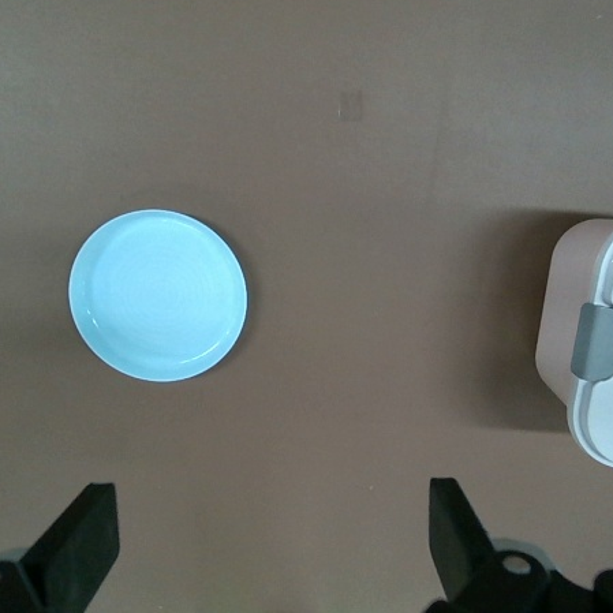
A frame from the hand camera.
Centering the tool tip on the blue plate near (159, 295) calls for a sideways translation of 153 millimeters to the left.
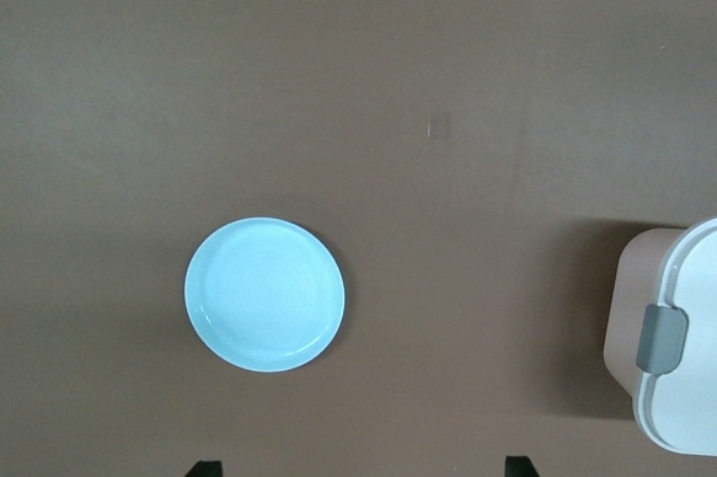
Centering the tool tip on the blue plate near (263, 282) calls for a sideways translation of 149 millimeters to the left.
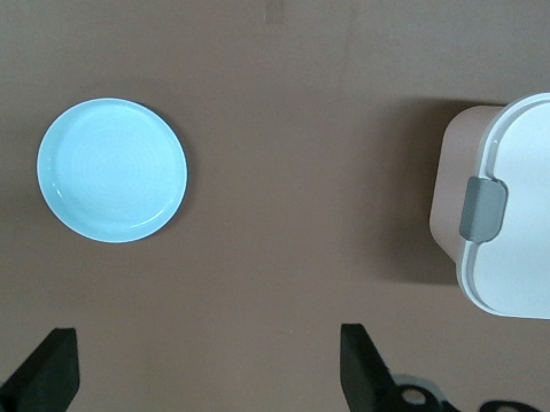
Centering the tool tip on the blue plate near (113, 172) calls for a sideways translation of 153 millimeters to the left.
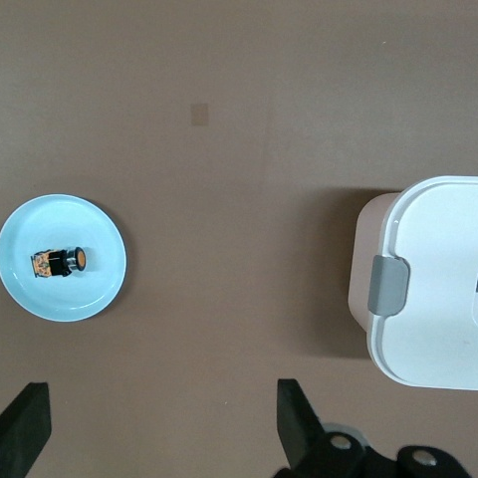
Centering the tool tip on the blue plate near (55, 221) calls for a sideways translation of 184 millimeters to the left.
